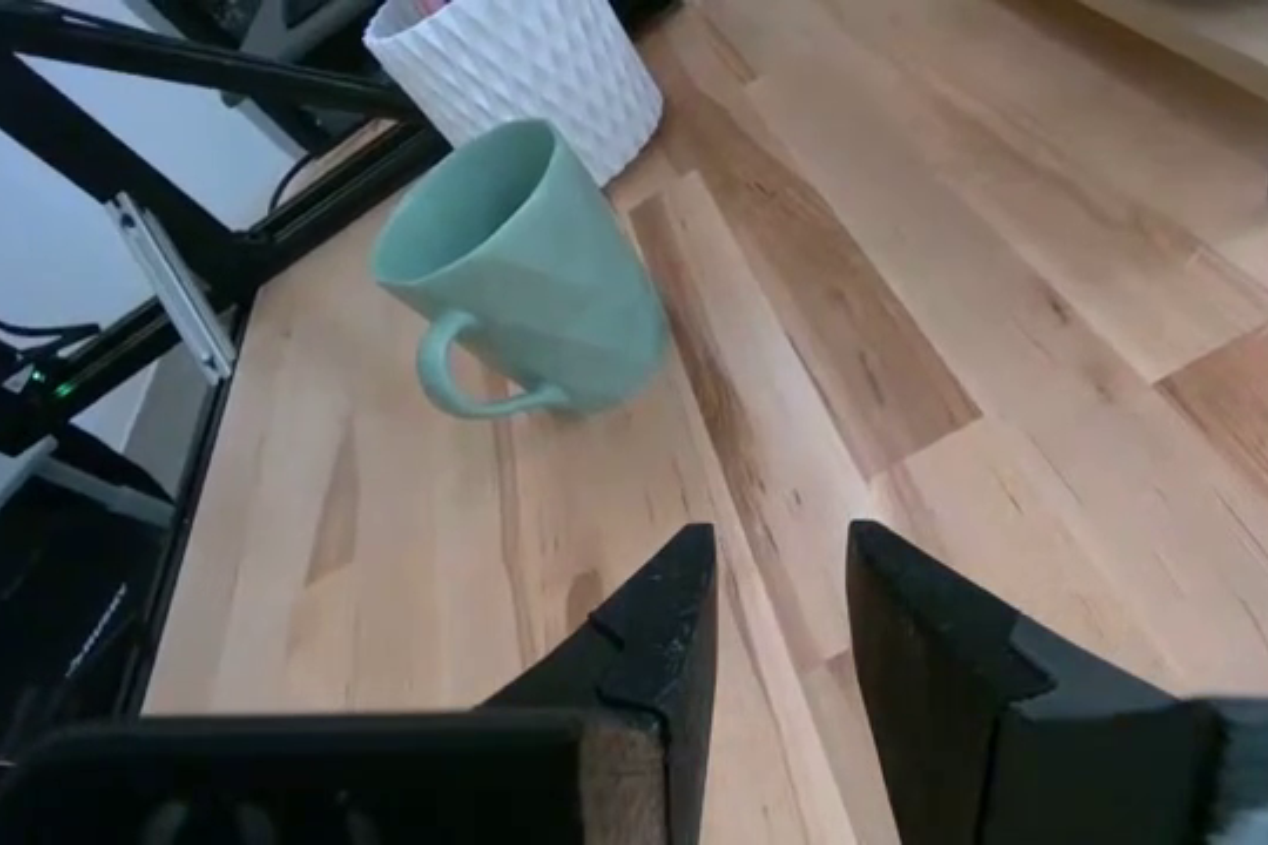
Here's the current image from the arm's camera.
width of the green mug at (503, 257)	3.3 inches.
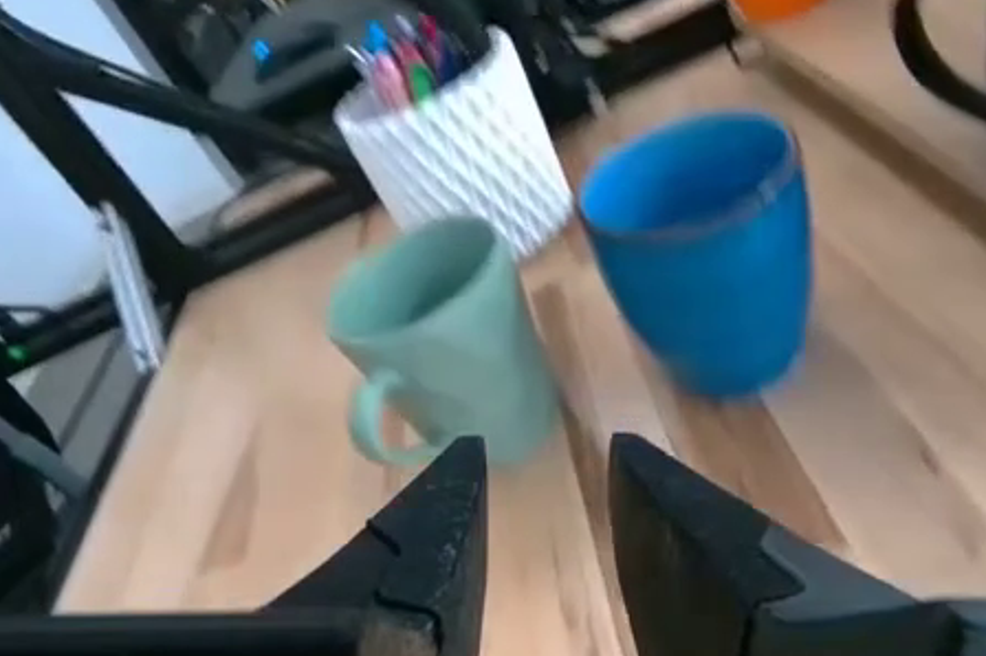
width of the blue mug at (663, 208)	3.0 inches.
